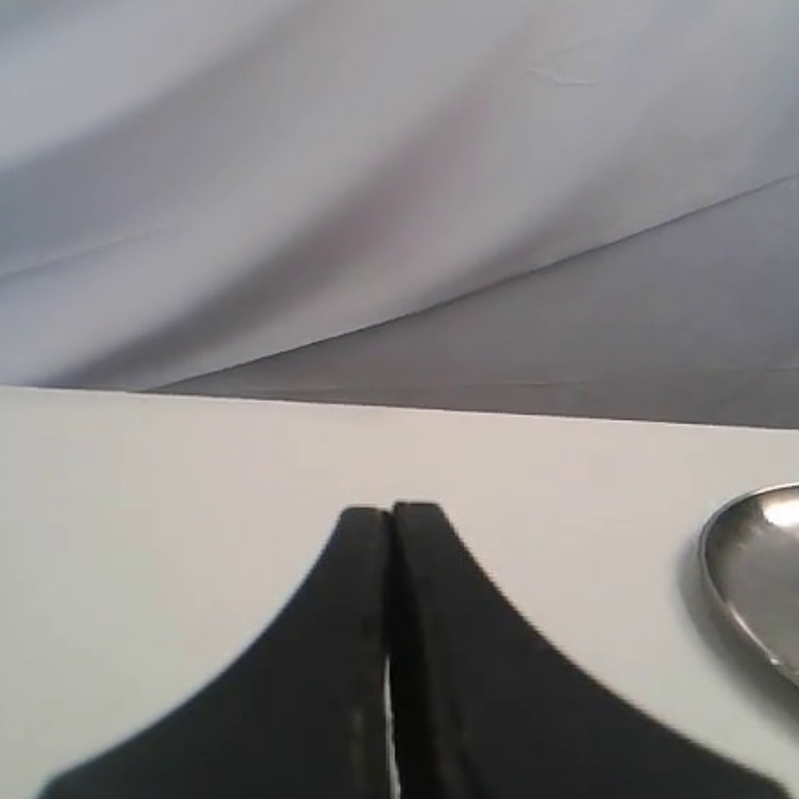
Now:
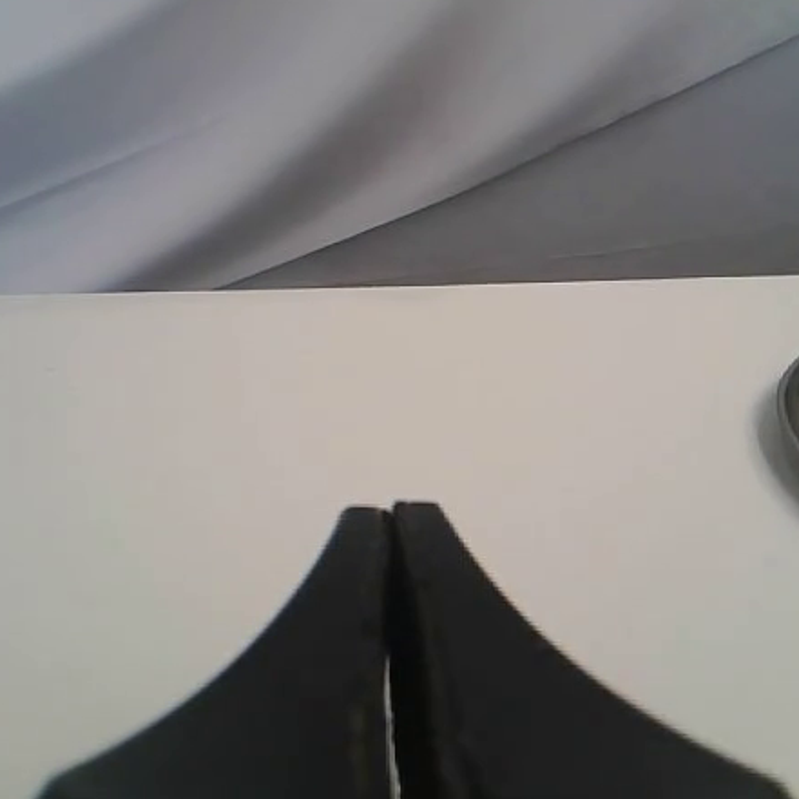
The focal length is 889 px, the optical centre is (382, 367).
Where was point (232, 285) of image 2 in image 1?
[176, 387]
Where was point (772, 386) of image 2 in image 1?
[694, 534]
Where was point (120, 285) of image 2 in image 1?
[65, 378]
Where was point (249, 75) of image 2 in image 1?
[211, 185]
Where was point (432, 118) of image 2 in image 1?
[385, 242]
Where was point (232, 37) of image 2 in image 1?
[199, 149]
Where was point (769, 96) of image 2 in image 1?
[700, 252]
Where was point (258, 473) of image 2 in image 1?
[183, 589]
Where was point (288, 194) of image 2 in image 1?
[239, 301]
